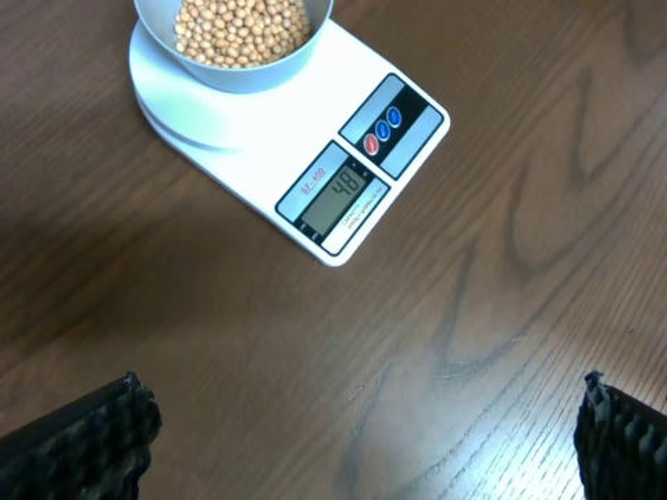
From the lens, point (34,403) is about 0.30 metres away.
Of point (512,425) and point (496,32), the lower depth value goes to point (512,425).
From the camera's viewpoint, the closer of point (577,175) and point (217,38) is point (217,38).
Point (571,296) appears at a camera distance of 0.33 metres.
